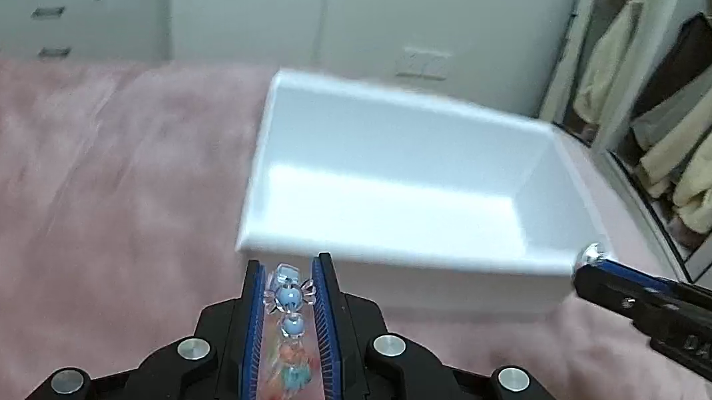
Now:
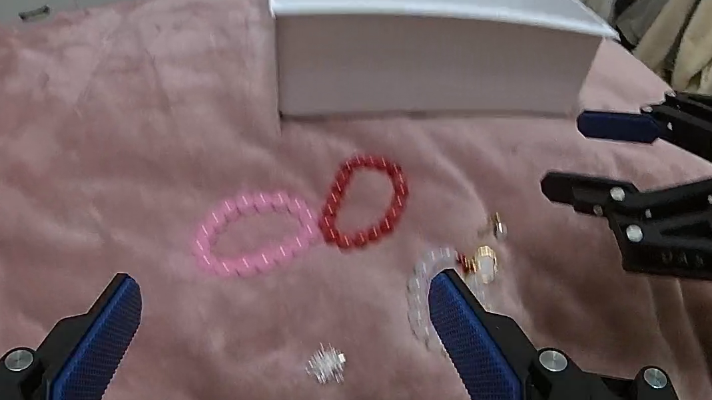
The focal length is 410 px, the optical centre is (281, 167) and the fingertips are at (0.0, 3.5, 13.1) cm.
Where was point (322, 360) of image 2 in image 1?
out of view
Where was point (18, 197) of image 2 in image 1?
out of view
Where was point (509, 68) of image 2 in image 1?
[490, 292]
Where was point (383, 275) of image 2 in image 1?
out of view
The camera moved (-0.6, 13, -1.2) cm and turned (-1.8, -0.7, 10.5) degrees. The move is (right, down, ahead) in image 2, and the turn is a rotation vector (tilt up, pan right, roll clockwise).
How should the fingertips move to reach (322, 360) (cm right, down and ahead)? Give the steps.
Same point in image 1: out of view, so can't triangulate
Depth by eye ≈ 19.3 cm
Right of the camera ≈ 2.1 cm
Down from the camera ≈ 9.9 cm
Offset = (right, down, depth) − fingertips = (2.1, 9.9, 19.3) − (0.0, 3.5, 13.1) = (2.1, 6.4, 6.2) cm
Between the fingers? no
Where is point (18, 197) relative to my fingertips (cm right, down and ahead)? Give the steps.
Same point in image 1: out of view, so can't triangulate
Depth by eye ≈ 26.0 cm
Right of the camera ≈ -19.6 cm
Down from the camera ≈ 2.2 cm
Offset = (right, down, depth) − fingertips = (-19.6, 2.2, 26.0) − (0.0, 3.5, 13.1) = (-19.6, -1.3, 12.9) cm
Between the fingers? no
